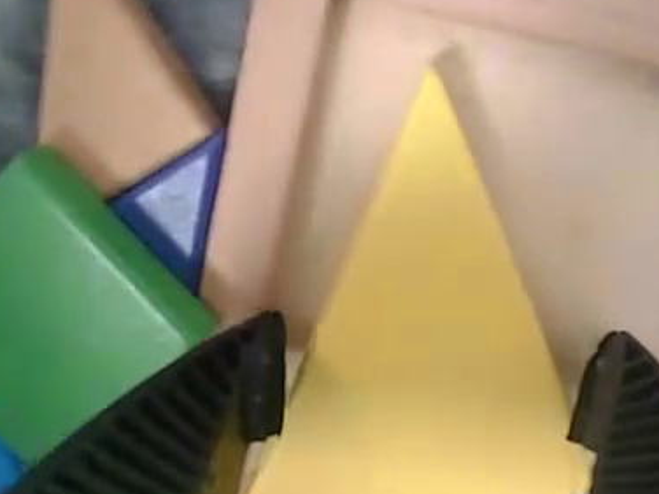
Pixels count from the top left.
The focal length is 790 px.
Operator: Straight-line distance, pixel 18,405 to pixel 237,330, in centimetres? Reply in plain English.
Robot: Roughly 4.6 centimeters.
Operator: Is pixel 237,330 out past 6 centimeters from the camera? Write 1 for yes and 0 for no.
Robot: 1
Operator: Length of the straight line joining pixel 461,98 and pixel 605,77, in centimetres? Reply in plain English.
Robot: Close to 2.1 centimeters.
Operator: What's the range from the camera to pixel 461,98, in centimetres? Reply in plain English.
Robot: Roughly 12.1 centimeters from the viewpoint.
